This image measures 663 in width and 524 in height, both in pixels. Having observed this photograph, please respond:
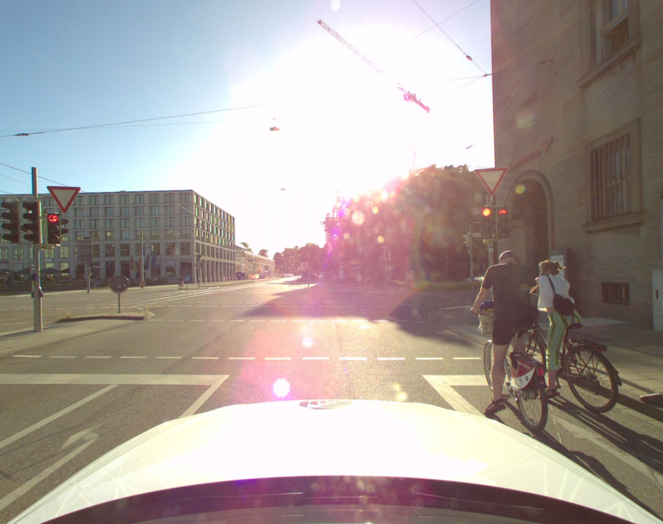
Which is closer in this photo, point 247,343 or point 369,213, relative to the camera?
point 247,343

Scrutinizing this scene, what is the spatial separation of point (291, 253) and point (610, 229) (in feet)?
237

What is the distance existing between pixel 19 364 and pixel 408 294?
19984 mm

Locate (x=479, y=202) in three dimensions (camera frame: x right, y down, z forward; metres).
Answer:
(19.29, -7.64, 44.96)

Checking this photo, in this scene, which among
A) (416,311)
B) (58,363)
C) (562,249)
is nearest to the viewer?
(58,363)

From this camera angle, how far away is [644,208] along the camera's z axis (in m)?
8.06

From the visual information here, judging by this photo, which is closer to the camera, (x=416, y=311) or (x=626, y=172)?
(x=626, y=172)

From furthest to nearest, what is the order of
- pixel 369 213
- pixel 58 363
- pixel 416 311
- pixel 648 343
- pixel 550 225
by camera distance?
pixel 369 213
pixel 416 311
pixel 550 225
pixel 648 343
pixel 58 363

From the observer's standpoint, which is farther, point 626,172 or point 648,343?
point 626,172

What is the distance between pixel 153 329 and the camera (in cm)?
928

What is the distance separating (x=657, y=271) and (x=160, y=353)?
10.5 metres

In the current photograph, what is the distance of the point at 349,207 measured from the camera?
49.8 meters

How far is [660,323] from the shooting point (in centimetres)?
369

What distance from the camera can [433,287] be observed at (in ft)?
81.3

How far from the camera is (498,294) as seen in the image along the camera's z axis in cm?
375

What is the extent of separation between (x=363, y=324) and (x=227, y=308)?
7.37m

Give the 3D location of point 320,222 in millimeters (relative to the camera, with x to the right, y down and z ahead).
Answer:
(-1917, -6027, 52641)

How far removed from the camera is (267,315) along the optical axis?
12.9 m

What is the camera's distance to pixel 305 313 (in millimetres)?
13494

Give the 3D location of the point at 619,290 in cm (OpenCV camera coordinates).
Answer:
(737, 74, 885)

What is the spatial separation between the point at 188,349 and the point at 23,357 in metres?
2.98

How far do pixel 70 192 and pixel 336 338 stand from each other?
8.26 meters

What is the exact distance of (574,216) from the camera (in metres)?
10.3
